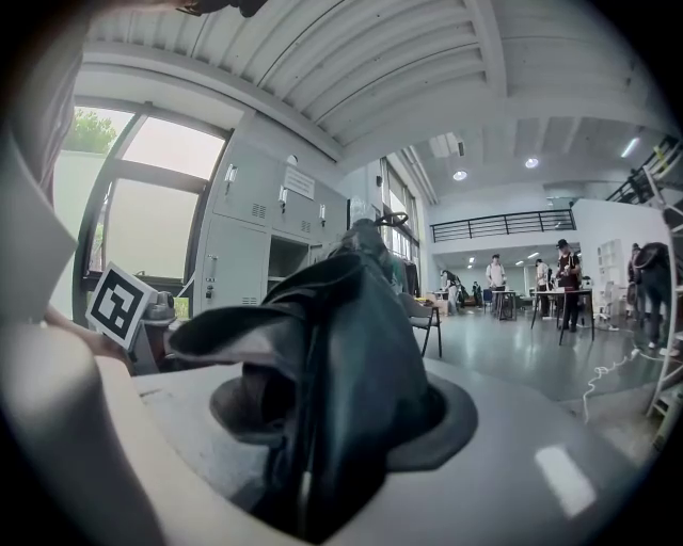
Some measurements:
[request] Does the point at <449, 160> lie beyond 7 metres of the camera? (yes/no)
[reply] no
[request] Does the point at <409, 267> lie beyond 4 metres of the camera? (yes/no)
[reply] no
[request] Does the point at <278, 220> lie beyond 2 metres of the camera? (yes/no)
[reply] no
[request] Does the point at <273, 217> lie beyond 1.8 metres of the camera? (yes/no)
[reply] no
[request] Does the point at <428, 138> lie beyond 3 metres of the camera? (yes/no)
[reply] no
